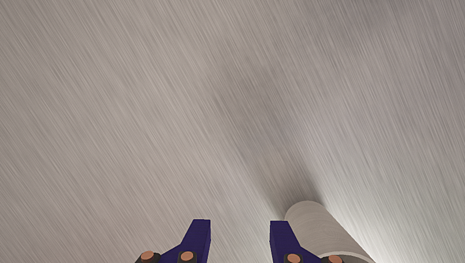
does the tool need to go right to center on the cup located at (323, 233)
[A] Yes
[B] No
A
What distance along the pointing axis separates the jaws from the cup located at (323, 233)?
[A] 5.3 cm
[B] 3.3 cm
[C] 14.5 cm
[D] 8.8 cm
D
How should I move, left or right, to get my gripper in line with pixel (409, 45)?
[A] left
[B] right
B
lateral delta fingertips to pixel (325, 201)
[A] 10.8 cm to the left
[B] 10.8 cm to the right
B
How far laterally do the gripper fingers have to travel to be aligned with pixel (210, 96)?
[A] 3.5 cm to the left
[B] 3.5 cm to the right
A
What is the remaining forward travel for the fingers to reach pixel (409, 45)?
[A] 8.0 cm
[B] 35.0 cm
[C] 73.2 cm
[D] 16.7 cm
D
